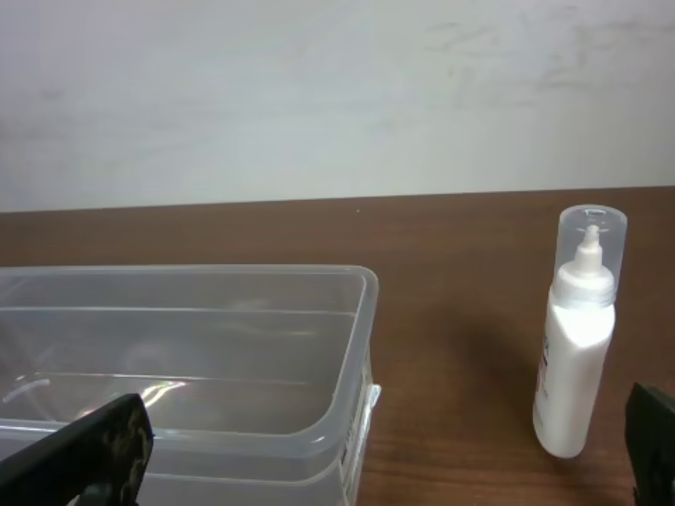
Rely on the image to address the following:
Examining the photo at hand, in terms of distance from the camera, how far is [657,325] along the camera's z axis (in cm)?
34.2

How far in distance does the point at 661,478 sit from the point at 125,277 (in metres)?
0.32

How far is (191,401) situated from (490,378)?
21.6cm

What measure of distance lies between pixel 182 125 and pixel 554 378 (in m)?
0.57

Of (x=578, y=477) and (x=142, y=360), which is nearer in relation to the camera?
(x=578, y=477)

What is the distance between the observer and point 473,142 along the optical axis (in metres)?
0.57

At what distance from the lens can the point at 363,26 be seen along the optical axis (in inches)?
20.89

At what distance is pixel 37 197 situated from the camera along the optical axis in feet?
2.43

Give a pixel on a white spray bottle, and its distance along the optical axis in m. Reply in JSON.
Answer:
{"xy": [577, 338], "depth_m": 0.213}

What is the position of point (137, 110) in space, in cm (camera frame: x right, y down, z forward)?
(-27.1, -19.4, 63.6)

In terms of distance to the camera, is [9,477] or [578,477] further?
[578,477]

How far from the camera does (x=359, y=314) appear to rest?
24.1 centimetres

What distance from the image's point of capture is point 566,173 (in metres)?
0.57

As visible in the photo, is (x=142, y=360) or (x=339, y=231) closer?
(x=142, y=360)

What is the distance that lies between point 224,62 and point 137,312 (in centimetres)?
37.9

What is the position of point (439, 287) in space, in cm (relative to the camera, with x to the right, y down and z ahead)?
(9.7, 3.2, 42.5)

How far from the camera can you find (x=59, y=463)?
0.07 meters

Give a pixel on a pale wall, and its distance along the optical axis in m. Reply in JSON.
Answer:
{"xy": [343, 85], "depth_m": 0.569}

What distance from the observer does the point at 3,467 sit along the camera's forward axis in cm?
6.7
